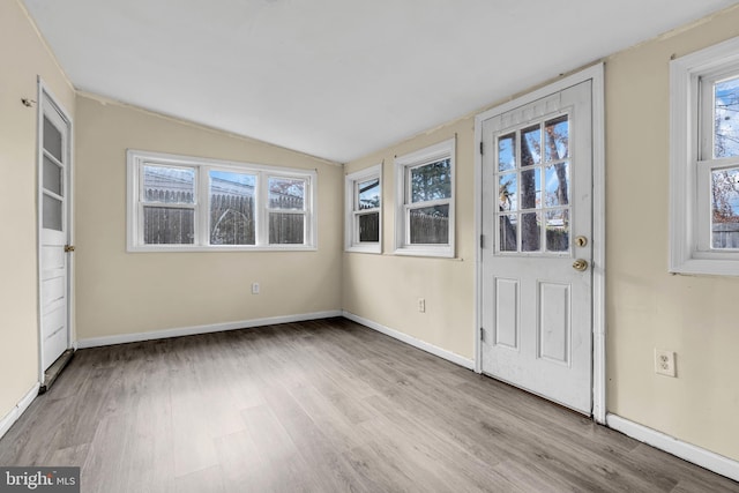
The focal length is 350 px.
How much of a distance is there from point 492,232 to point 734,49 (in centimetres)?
157

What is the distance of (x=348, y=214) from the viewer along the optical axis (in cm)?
480

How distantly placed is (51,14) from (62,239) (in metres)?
1.80

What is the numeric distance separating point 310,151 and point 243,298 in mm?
2037

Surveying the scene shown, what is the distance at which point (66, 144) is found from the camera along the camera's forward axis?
318 cm

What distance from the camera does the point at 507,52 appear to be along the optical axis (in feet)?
6.80

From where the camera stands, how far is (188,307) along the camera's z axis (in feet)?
13.0

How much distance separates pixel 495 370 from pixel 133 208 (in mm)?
3862

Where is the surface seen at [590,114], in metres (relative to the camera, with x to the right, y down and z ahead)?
(1.35, -0.81, 2.12)

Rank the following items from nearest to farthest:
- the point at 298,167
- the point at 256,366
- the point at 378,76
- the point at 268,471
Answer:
the point at 268,471 → the point at 378,76 → the point at 256,366 → the point at 298,167

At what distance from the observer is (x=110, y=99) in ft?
11.5

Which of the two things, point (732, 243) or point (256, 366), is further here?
point (256, 366)

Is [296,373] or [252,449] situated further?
[296,373]

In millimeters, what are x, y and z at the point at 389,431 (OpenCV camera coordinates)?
(116, 1060, 1986)

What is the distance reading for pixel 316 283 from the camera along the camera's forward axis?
4758 mm

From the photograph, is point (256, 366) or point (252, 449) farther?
point (256, 366)

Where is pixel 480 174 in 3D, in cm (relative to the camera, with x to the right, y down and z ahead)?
(91, -58, 281)

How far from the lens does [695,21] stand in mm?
1695

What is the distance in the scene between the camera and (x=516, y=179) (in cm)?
257

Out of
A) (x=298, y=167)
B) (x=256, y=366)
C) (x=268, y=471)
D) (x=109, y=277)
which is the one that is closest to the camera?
(x=268, y=471)

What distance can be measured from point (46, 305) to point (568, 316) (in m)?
3.84

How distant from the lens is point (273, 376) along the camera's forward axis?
9.11 ft

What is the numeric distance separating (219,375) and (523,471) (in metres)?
2.25
